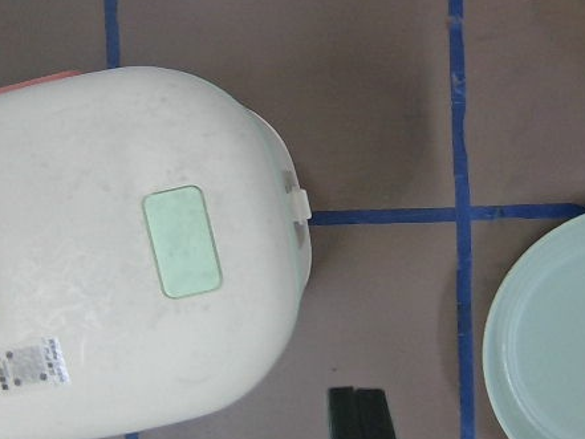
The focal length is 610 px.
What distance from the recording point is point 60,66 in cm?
45.4

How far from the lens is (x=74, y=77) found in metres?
0.28

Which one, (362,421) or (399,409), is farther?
(399,409)

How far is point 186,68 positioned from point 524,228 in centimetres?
26.6

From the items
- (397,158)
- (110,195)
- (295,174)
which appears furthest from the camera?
(397,158)

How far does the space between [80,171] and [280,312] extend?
0.10 metres

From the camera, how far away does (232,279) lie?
26.2cm

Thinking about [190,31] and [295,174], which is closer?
[295,174]

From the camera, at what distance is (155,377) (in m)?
0.27

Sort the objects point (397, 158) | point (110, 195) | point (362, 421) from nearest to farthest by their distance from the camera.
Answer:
point (362, 421)
point (110, 195)
point (397, 158)

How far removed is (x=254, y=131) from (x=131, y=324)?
0.325 feet

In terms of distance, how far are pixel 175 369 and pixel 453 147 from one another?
0.25 meters

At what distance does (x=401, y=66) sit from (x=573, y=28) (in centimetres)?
11.9

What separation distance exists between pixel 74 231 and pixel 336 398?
15.5 cm

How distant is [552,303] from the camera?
1.361ft

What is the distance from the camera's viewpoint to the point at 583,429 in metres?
0.42

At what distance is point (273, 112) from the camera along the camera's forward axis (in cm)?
43.8

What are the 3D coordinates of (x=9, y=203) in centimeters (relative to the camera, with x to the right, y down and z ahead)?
(-12.1, -0.7, 26.6)

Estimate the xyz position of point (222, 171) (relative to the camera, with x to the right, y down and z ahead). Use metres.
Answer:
(-0.030, -0.020, 0.259)

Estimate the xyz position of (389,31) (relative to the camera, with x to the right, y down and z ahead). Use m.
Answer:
(0.068, -0.132, 0.423)

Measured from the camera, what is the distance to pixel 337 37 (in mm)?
428

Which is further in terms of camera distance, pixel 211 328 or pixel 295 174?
pixel 295 174

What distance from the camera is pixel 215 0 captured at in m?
0.44
